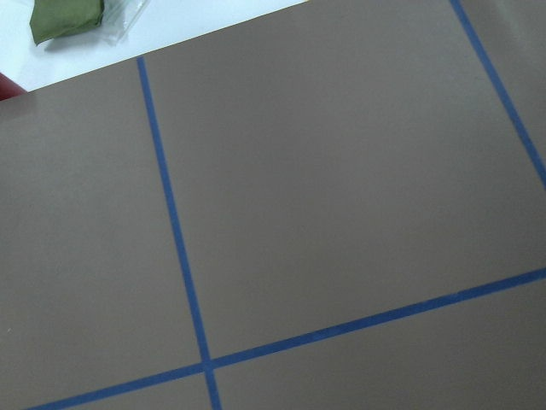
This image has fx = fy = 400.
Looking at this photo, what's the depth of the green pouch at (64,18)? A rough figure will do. Roughly 64 cm from the viewpoint.
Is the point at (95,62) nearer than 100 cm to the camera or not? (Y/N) Y.
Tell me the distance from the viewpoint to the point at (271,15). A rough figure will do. That's 50 cm.
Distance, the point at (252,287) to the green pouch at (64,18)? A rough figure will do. Close to 55 cm.
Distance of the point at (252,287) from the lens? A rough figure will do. Looks like 42 cm.
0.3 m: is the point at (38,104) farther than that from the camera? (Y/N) Y.
